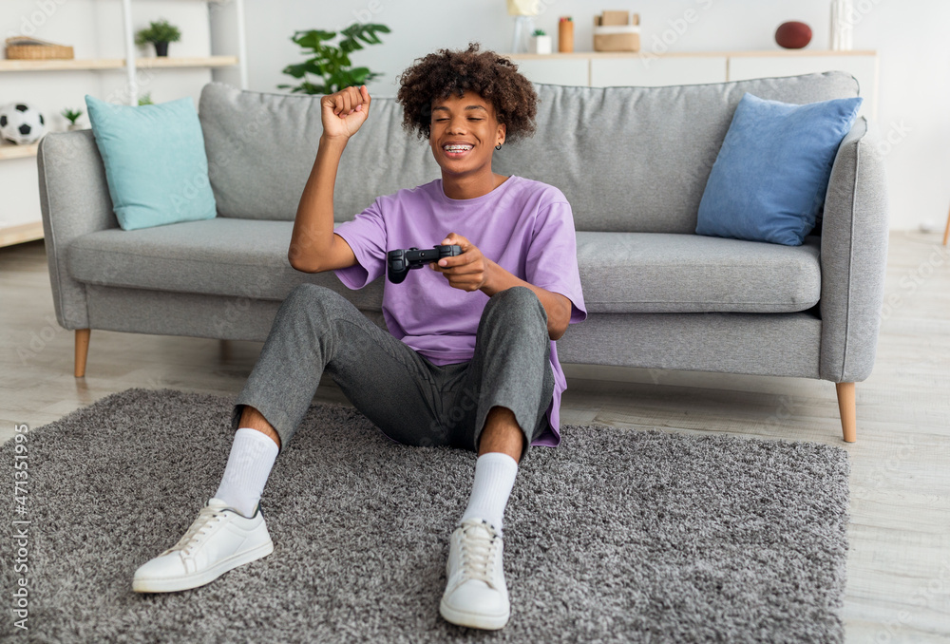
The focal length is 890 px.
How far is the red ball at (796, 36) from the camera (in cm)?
446.5
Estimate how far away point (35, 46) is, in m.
4.230
